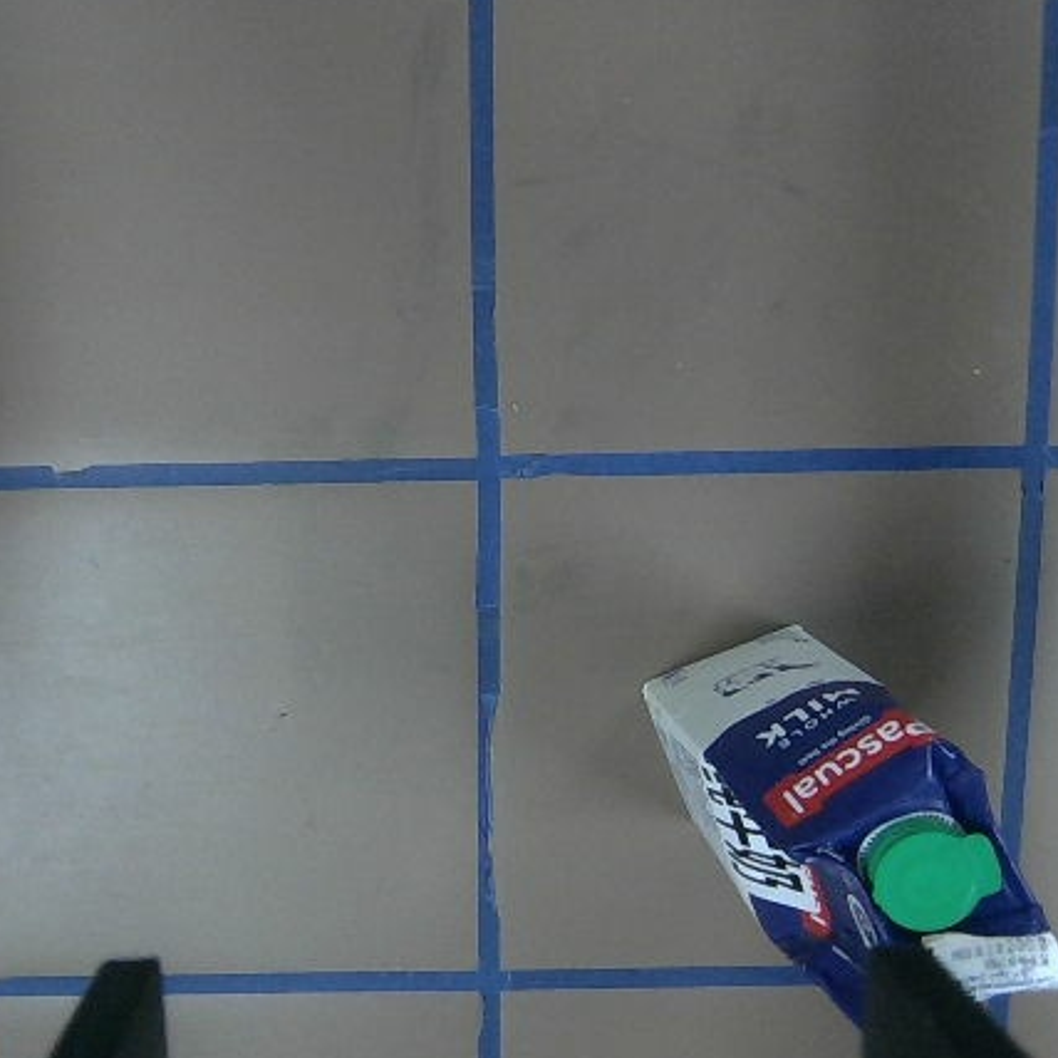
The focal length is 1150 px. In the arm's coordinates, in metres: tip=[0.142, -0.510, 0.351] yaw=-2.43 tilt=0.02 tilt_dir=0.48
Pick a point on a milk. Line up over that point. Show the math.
Milk: at (838, 821)
Where the gripper would land: (465, 621)
Gap right in the image ≈ 0.106 m
Gap up in the image ≈ -0.036 m
Image right, in the arm's axes = (cos(yaw), sin(yaw)) = (cos(-2.43), sin(-2.43)) = (-0.757, -0.653)
Image up, in the arm's axes = (-sin(yaw), cos(yaw)) = (0.653, -0.757)
Move = gap right × image right + gap up × image up = 0.106 × (-0.757, -0.653) + (-0.036) × (0.653, -0.757) = (-0.104, -0.042) m
Target = tip + move = (0.142, -0.510) + (-0.104, -0.042) = (0.038, -0.552) m
Distance to move = √((-0.104)² + (-0.042)²) = 0.112 m
Lined up before moving (within 0.02 m)? 0.112 ≥ 0.02, so no
